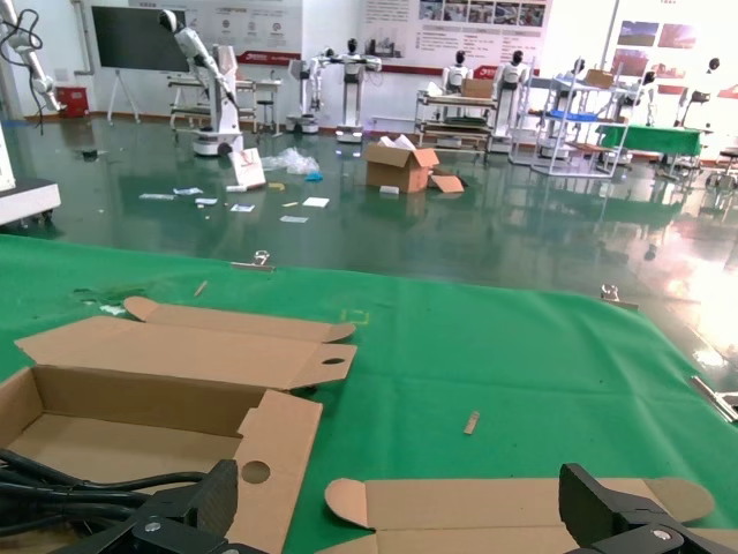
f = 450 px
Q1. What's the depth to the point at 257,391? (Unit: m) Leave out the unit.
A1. 0.39

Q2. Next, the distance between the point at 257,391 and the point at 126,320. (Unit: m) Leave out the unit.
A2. 0.26

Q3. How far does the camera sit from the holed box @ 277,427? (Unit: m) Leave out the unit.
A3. 0.34

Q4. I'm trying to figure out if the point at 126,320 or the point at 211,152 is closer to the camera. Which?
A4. point at 126,320

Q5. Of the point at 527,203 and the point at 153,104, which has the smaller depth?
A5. point at 527,203

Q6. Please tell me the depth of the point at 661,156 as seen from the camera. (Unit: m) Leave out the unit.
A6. 5.40

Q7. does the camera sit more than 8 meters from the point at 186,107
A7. no

